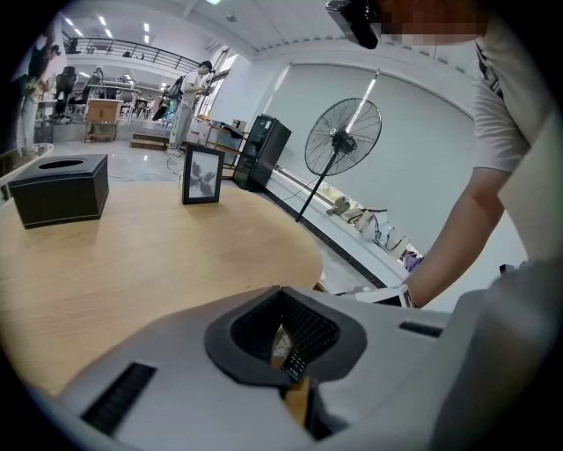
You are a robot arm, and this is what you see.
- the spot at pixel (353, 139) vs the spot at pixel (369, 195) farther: The spot at pixel (369, 195)
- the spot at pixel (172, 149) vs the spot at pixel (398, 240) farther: The spot at pixel (172, 149)
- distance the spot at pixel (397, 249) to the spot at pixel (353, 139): 123.4 centimetres
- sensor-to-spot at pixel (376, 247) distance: 127.2 centimetres
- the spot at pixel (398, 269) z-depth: 114.6 centimetres
